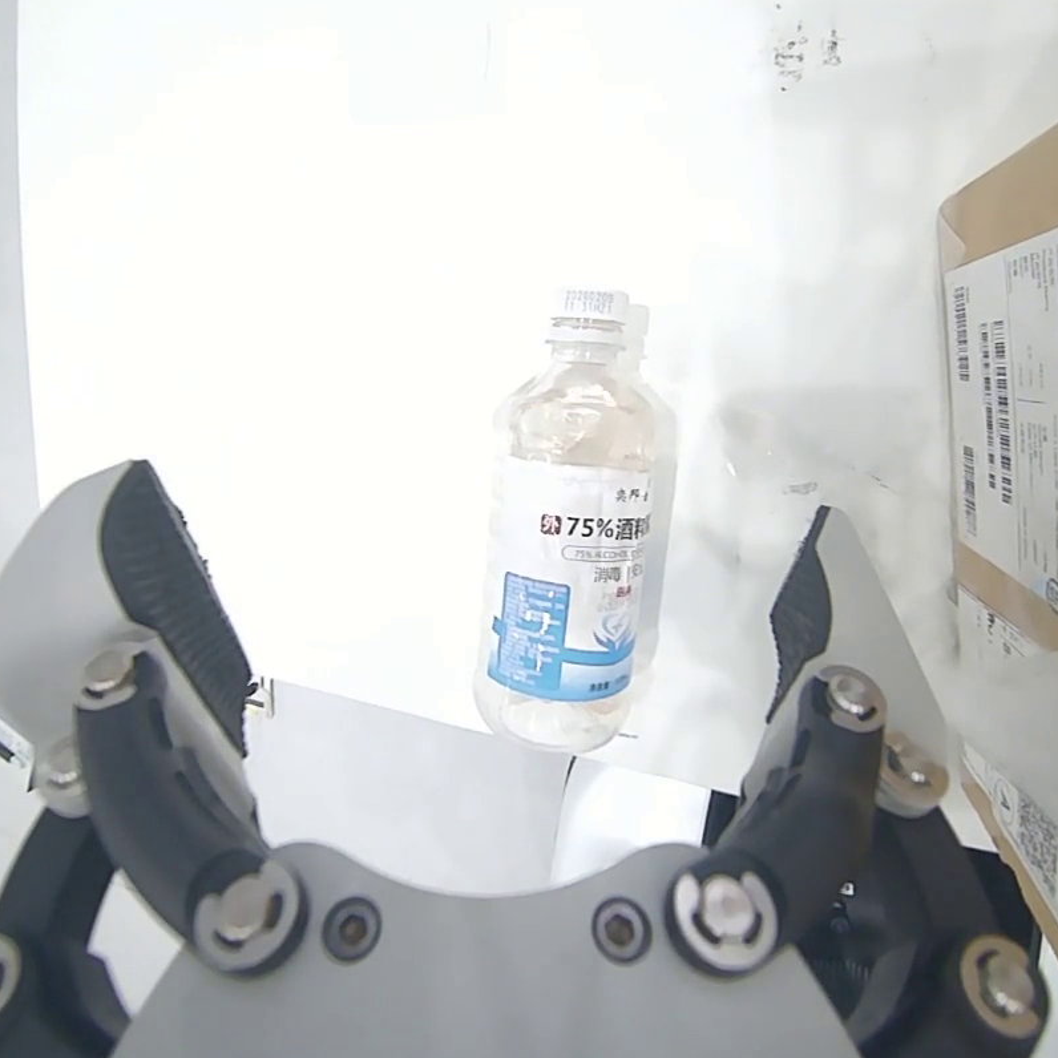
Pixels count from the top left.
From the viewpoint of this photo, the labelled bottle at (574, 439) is 23 cm away.
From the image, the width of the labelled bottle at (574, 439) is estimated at 6 cm.
